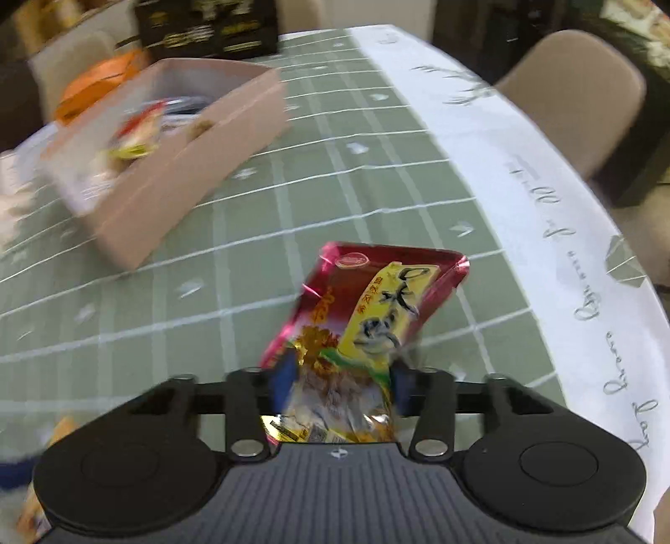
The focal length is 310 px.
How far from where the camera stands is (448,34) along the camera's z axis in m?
2.038

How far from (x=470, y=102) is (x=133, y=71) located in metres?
0.439

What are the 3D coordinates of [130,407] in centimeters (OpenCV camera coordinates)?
(-5.4, 3.2, 6.3)

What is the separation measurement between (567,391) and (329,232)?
19.4cm

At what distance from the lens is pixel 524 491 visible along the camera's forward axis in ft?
0.128

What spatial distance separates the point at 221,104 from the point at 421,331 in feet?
0.690

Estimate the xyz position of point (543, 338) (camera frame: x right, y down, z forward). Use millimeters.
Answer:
(134, 36, 171)

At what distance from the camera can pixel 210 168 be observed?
21.9 cm

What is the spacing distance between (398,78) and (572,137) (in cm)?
55.1

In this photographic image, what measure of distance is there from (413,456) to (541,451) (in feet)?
0.091

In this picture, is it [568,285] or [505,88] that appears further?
[505,88]

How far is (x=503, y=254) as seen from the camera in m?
0.201

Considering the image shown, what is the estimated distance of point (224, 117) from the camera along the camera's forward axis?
0.202 meters

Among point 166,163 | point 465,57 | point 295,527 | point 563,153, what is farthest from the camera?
point 465,57

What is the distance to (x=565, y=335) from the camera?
0.559 feet

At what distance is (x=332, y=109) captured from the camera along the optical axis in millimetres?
283

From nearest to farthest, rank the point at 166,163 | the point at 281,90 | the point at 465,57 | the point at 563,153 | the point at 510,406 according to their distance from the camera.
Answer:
the point at 510,406, the point at 166,163, the point at 281,90, the point at 563,153, the point at 465,57

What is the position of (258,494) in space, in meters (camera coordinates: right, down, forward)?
(-0.014, 0.036, 0.043)

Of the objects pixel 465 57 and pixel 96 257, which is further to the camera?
pixel 465 57

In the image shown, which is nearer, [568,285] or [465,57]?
[568,285]

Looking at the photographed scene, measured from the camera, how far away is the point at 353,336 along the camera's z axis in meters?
0.136

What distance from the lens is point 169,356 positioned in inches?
6.71

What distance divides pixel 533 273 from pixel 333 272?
14.7 centimetres
